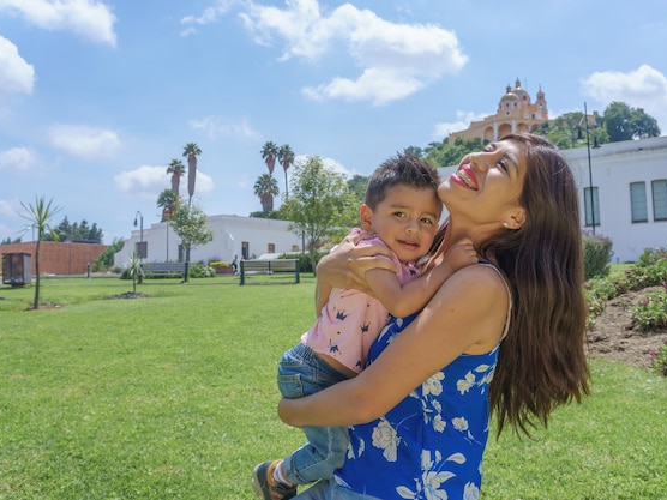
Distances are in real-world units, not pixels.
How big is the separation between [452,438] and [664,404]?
4.41m

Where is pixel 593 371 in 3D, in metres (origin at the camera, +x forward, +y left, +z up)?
(6.02, -3.10, -1.45)

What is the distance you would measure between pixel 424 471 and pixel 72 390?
5.53m

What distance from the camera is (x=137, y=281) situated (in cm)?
2906

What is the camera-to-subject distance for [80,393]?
572cm

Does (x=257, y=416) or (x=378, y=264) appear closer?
(x=378, y=264)

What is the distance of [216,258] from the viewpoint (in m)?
47.5

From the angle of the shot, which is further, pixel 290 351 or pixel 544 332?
pixel 290 351

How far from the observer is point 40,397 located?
18.3 ft

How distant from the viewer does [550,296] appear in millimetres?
1568

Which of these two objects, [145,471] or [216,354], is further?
[216,354]

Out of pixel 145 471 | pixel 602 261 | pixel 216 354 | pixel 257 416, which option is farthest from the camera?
pixel 602 261

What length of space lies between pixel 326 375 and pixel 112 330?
8997 millimetres

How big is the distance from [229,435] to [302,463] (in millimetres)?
2765

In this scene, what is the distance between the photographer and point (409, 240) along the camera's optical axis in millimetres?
1929

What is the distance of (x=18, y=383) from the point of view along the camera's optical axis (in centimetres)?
621

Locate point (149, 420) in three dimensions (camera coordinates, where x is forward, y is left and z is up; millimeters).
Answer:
(4844, 1722, -1595)

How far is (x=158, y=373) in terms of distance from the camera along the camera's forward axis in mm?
6479

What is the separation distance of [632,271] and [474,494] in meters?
10.1

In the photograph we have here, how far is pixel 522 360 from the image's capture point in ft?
5.47

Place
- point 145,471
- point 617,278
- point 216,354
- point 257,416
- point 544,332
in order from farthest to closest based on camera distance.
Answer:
point 617,278, point 216,354, point 257,416, point 145,471, point 544,332

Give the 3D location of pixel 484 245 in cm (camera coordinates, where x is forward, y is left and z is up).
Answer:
(166, -49, 2)

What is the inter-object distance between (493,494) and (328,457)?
2025mm
